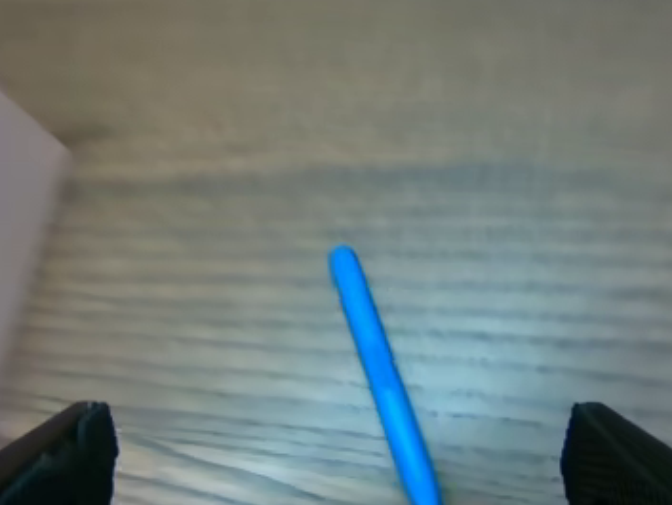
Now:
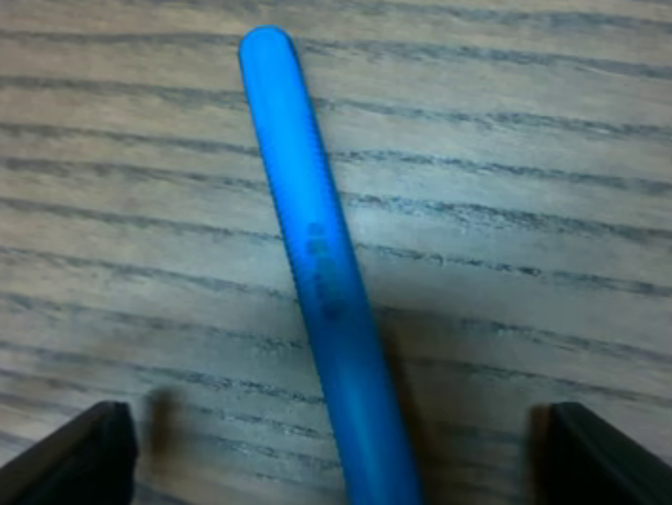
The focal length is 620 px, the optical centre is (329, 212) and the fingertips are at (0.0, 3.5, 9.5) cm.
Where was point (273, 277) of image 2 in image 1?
[354, 375]
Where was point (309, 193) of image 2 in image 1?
[369, 327]
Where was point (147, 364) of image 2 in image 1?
[292, 424]
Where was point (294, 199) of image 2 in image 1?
[361, 330]
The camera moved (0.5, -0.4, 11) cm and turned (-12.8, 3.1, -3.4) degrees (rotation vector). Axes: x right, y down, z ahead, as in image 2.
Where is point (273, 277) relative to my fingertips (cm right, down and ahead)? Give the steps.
In image 1: (354, 375)
Lens distortion: small
With the camera's turn undone = (354, 375) rotated by (12.8, -3.1, 3.4) degrees = (315, 233)
Shift in y = 233 - 277 = -44 px
Pixels from centre = 233 - 212 = 21 px
Depth = (focal length × move down - pixels from centre × move ahead) / shift = (620 × (-0.4) - 21 × 11) / (-44) = (-248 - 231) / (-44) = -479 / (-44) = 10.9 cm
Right of the camera = (x - centre x) × depth / focal length = (273 - 329) × 10.9 / 620 = -1.0 cm
Down from the camera = (y - centre y) × depth / focal length = (277 - 212) × 10.9 / 620 = 1.1 cm
From the fingertips = (right, down, depth) - fingertips = (-1.0, 1.1, 10.9) - (0.0, 3.5, 9.5) = (-1.0, -2.4, 1.4) cm
Is that point where the fingertips would close? no
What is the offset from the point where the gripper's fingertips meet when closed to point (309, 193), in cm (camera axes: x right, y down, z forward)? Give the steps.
In image 1: (369, 327)
Lens distortion: small, but the shift is too small to rely on once the turn is undone
Depth ≈ 9.8 cm
Right of the camera = (x - centre x) × depth / focal length = (309 - 329) × 9.8 / 620 = -0.3 cm
Down from the camera = (y - centre y) × depth / focal length = (193 - 212) × 9.8 / 620 = -0.3 cm
From the fingertips = (right, down, depth) - fingertips = (-0.3, -0.3, 9.8) - (0.0, 3.5, 9.5) = (-0.3, -3.8, 0.3) cm
Is that point where the fingertips would close? no
